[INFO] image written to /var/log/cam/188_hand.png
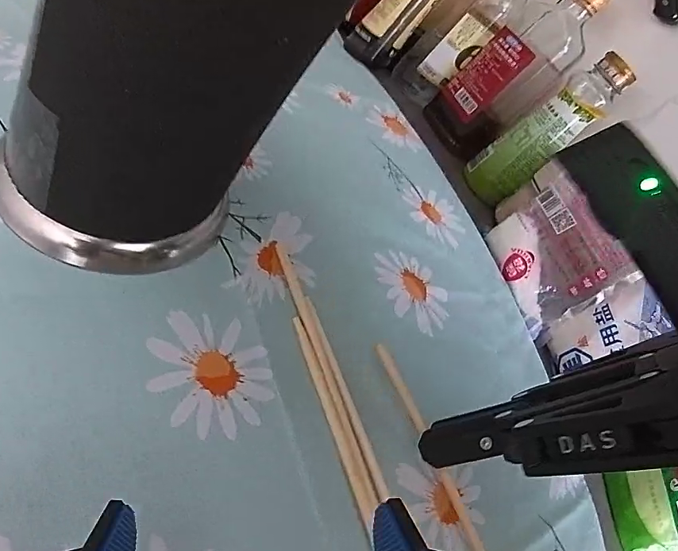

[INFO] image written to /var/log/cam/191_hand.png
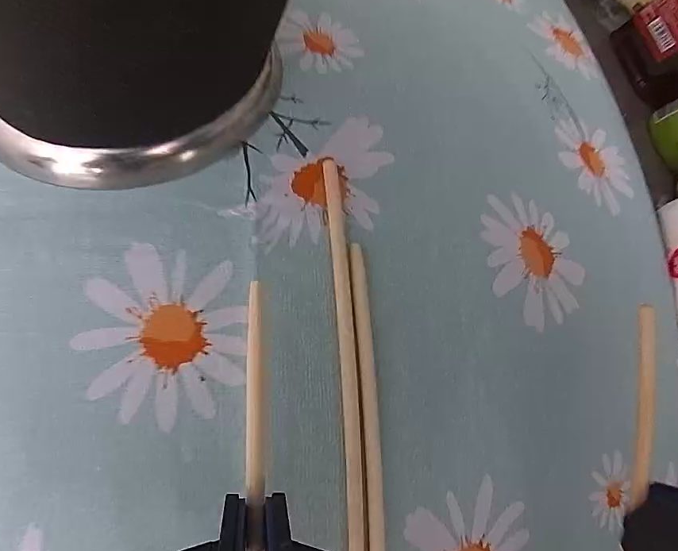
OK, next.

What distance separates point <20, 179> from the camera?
Approximately 5.4 inches.
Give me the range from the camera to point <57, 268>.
Approximately 5.2 inches.
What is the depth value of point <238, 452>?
Approximately 5.3 inches.
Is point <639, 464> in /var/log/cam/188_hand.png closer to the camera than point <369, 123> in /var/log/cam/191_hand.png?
Yes.
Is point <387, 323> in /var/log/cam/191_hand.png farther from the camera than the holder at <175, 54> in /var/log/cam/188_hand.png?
Yes.
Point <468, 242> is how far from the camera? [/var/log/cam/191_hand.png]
Approximately 7.6 inches.
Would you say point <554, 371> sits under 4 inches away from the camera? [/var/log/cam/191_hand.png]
No.
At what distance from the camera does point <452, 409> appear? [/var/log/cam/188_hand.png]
Approximately 10.5 inches.
